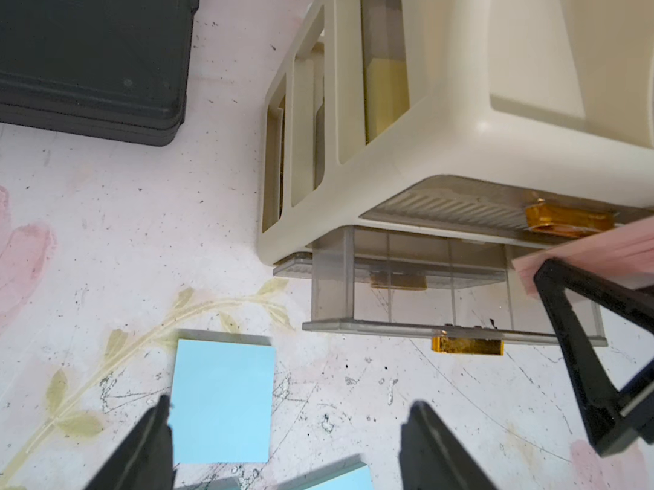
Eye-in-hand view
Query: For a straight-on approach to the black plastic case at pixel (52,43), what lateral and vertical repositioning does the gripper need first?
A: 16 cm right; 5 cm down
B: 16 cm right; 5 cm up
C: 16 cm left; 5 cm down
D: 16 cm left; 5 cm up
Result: D: 16 cm left; 5 cm up
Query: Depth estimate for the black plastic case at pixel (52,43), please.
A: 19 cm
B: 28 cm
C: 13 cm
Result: B: 28 cm
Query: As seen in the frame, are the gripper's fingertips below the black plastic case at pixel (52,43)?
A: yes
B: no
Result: A: yes
